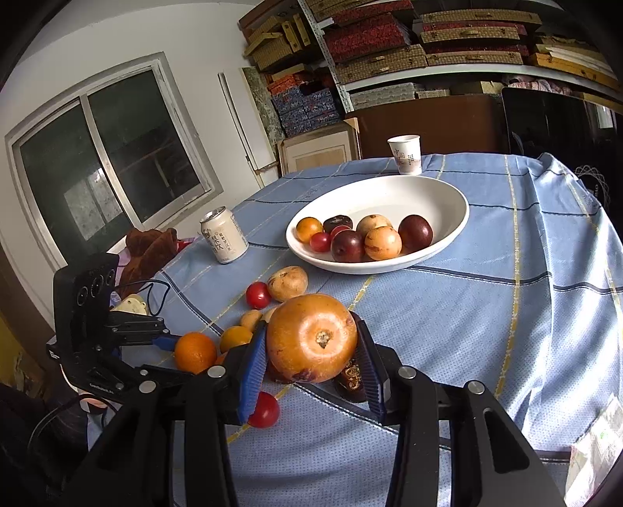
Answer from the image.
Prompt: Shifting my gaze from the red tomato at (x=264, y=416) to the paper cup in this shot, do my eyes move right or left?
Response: Right.

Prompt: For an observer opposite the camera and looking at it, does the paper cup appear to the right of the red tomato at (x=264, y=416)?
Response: No.

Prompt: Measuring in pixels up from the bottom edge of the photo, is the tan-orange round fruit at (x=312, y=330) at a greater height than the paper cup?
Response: No.

